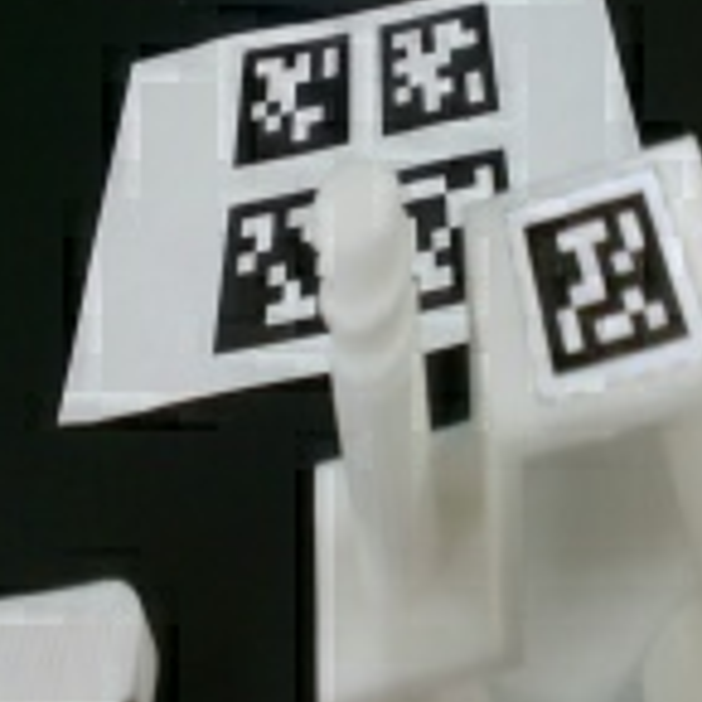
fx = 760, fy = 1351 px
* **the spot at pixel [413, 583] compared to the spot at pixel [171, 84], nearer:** spot at pixel [413, 583]
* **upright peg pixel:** [370, 312]
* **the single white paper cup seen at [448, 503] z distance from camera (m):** No single white paper cup visible.
